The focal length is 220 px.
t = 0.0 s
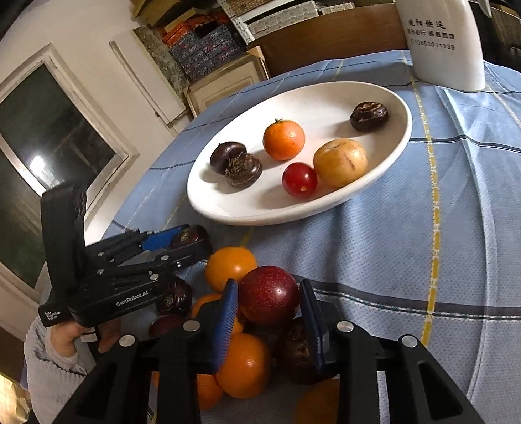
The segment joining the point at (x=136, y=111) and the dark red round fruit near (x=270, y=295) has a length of 1.50m.
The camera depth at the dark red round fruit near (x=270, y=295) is 0.11m.
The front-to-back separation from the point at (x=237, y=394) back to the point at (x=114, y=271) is 0.05m.
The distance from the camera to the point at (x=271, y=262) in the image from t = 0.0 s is 0.17m.
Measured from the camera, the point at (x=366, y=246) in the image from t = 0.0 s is 0.14m away.
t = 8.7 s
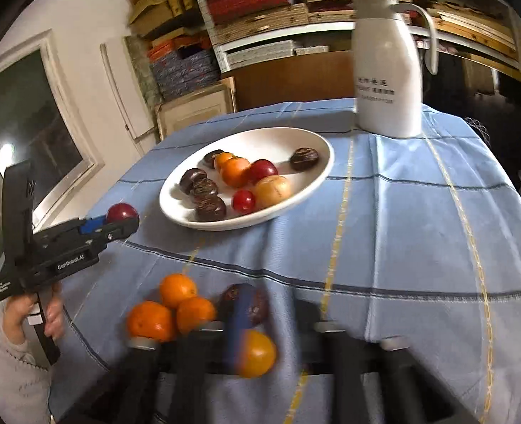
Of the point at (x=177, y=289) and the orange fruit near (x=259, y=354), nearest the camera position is the orange fruit near (x=259, y=354).
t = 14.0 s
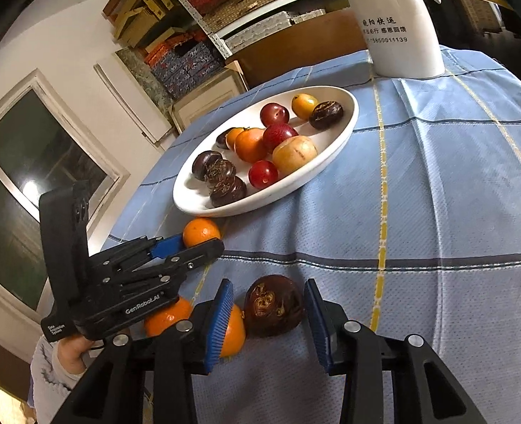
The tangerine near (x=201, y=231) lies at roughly 0.19m from the camera.
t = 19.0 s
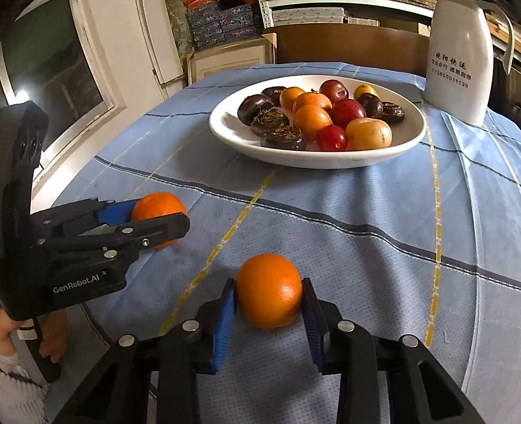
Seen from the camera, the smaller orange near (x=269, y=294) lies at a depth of 0.10m.
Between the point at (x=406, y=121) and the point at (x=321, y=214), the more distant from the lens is the point at (x=406, y=121).
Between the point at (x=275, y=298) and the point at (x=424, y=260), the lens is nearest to the point at (x=275, y=298).
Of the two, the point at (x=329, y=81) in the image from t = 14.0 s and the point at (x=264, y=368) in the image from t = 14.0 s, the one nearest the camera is the point at (x=264, y=368) in the image from t = 14.0 s.
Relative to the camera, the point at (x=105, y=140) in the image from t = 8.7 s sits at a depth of 1.12m.
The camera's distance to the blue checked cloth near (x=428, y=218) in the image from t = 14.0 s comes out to 0.12m.
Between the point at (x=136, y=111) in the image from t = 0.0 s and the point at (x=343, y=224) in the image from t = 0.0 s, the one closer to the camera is the point at (x=343, y=224) in the image from t = 0.0 s.
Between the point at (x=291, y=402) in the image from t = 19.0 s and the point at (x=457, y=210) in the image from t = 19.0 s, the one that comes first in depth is the point at (x=291, y=402) in the image from t = 19.0 s.
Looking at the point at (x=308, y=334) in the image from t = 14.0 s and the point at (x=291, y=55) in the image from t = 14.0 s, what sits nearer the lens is the point at (x=308, y=334) in the image from t = 14.0 s.
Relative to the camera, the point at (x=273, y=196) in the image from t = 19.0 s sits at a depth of 0.18m.
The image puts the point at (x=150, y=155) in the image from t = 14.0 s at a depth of 1.37m.
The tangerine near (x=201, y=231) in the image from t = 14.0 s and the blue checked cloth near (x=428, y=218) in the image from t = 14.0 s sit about 0.18m from each other.
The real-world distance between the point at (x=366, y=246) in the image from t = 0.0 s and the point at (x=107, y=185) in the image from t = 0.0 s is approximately 1.41m.
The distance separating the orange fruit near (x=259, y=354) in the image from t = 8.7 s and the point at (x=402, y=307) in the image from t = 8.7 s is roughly 0.12m.
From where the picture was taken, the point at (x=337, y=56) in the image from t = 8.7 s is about 0.87m away.
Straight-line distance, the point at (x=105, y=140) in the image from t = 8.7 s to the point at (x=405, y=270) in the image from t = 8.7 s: 1.59m.
